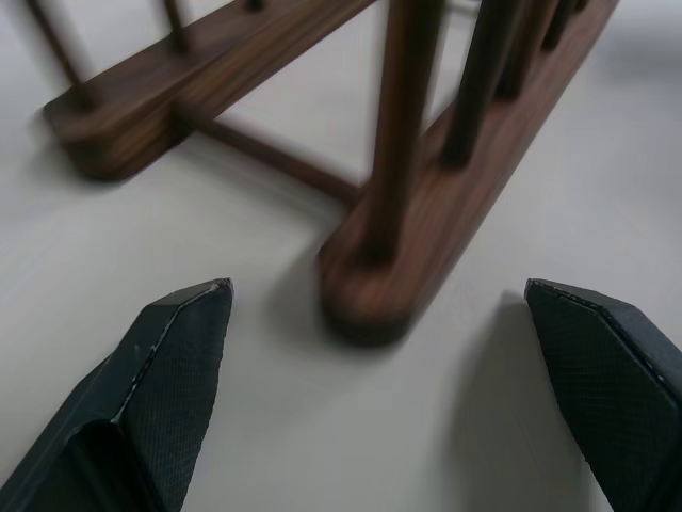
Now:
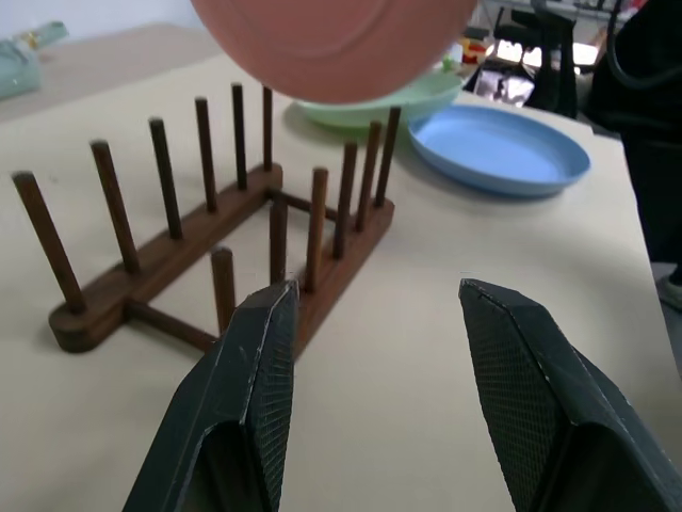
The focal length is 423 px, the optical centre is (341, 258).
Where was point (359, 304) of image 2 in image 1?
[597, 136]
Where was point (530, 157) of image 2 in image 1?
out of view
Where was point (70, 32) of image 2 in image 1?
out of view
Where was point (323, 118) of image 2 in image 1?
out of view
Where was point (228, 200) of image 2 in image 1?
out of view
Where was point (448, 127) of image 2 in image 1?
out of view
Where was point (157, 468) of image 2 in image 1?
on the gripper
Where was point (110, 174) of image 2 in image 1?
out of view
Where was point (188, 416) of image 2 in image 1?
on the gripper
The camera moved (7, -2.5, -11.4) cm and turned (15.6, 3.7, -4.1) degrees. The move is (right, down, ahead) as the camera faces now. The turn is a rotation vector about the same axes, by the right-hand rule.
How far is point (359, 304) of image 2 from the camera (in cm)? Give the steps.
Match in image 1: (597, 136)
Lens distortion: small
With the camera's turn undone = (597, 136) rotated by (-15.6, -3.7, 4.1) degrees = (557, 273)
Shift in x = 557 - 359 = 198 px
Pixels from centre = 557 - 341 = 216 px
Depth = (focal length * move right - pixels from centre * move ahead) / shift = (423 * 7 - 216 * (-11.4)) / 198 = (2961 - (-2462.4)) / 198 = 5423.4 / 198 = 27.4 cm
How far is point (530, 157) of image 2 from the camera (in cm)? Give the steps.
Match in image 1: out of view, so can't triangulate
Depth ~ 48.4 cm
